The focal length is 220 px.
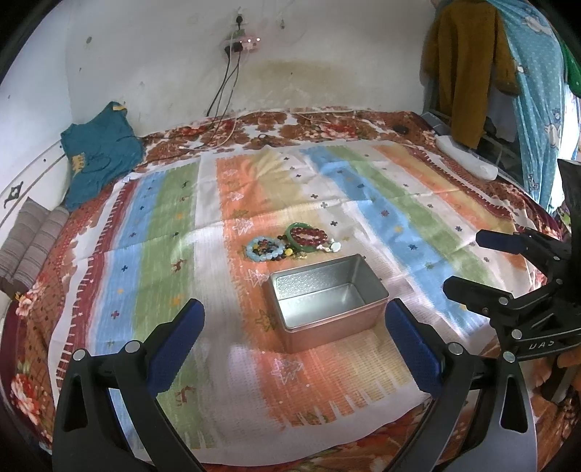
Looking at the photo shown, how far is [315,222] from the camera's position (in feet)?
1.588

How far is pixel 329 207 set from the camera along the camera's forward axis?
0.511 metres

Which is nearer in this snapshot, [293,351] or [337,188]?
[293,351]

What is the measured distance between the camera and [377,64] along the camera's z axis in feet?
3.018

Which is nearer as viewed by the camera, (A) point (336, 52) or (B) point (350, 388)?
(B) point (350, 388)

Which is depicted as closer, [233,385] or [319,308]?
[233,385]

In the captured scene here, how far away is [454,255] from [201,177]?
715 millimetres

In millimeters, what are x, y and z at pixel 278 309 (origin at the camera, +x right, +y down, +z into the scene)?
(-19, 83, 258)

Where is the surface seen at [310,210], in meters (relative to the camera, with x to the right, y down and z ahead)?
(0.037, -0.067, 0.502)

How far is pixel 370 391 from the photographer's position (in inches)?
8.49

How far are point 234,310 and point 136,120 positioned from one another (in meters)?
1.129

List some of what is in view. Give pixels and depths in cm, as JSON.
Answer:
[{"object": "striped cloth", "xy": [174, 225], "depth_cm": 45.7}]

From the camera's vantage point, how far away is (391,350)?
10.38 inches

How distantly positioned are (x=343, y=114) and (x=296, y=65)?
369 millimetres

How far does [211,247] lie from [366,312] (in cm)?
30.7

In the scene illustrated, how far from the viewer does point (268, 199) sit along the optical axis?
0.540 meters

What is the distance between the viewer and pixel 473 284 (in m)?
0.108

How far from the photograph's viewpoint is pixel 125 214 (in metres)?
0.492
